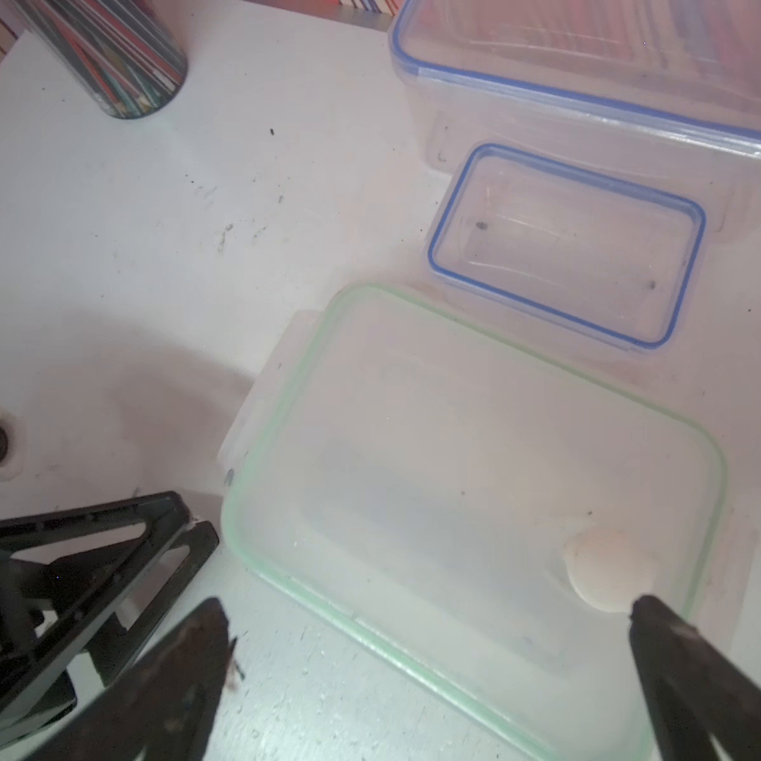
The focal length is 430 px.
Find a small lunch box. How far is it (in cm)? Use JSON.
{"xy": [562, 250], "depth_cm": 28.3}
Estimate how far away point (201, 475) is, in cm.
27.2
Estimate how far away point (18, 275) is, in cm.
33.3
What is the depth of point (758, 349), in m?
0.251
